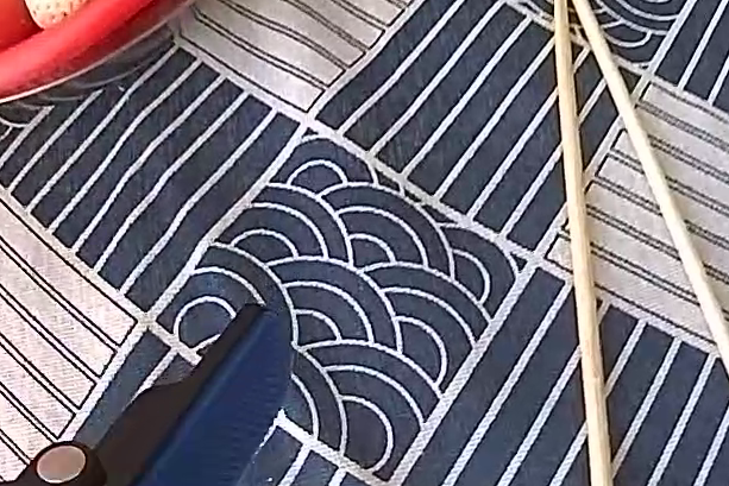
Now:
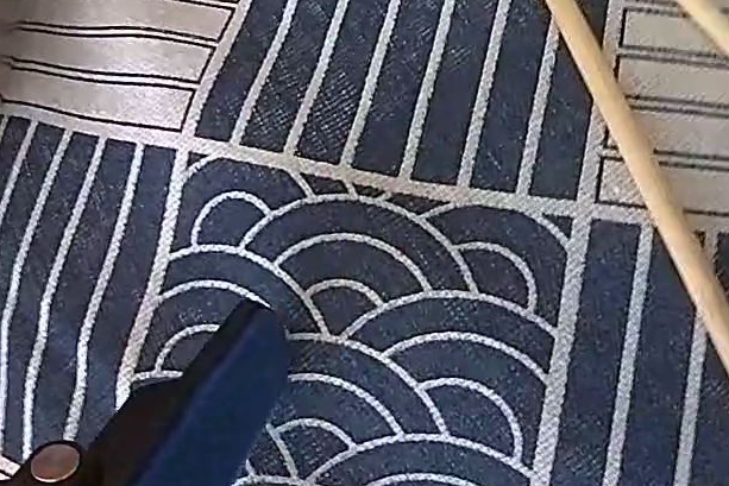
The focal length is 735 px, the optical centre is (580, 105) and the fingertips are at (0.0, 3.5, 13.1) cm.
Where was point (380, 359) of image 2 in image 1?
[378, 292]
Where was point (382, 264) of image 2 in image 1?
[403, 239]
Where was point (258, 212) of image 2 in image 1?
[338, 179]
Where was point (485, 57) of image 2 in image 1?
[512, 149]
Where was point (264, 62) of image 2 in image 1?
[374, 94]
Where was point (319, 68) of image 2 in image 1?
[408, 112]
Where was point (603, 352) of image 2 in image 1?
[514, 343]
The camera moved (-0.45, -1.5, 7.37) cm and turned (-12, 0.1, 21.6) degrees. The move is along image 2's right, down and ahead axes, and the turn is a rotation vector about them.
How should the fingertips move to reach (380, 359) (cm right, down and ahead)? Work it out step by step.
Match in image 1: (378, 292)
Lens distortion: large, but it mostly cancels out here
Corrected for the turn = (378, 292) rotated by (12, -0.1, -21.6) degrees = (436, 196)
Parallax in y = 196 − 359 = -163 px
Pixels from centre = 196 − 105 = 91 px
Depth = (focal length × move down − pixels from centre × move ahead) / parallax = (735 × (-1.5) − 91 × 7.37) / (-163) = (-1102.5 − 670.67) / (-163) = -1773.17 / (-163) = 10.9 cm
Right of the camera ≈ -3.2 cm
Down from the camera ≈ 4.0 cm
From the fingertips = (right, down, depth) − fingertips = (-3.2, 4.0, 10.9) − (0.0, 3.5, 13.1) = (-3.2, 0.5, -2.2) cm
Between the fingers? maybe
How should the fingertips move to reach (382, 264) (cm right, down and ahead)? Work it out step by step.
Match in image 1: (403, 239)
Lens distortion: small
Corrected for the turn = (403, 239) rotated by (12, -0.1, -21.6) degrees = (438, 142)
Parallax in y = 142 − 264 = -122 px
Pixels from centre = 142 − 105 = 37 px
Depth = (focal length × move down − pixels from centre × move ahead) / parallax = (735 × (-1.5) − 37 × 7.37) / (-122) = (-1102.5 − 272.69) / (-122) = -1375.19 / (-122) = 11.3 cm
Right of the camera = (x − centre x) × depth / focal length = (382 − 580) × 11.3 / 735 = -3.0 cm
Down from the camera = (y − centre y) × depth / focal length = (264 − 105) × 11.3 / 735 = 2.4 cm
From the fingertips = (right, down, depth) − fingertips = (-3.0, 2.4, 11.3) − (0.0, 3.5, 13.1) = (-3.0, -1.1, -1.8) cm
Between the fingers? maybe
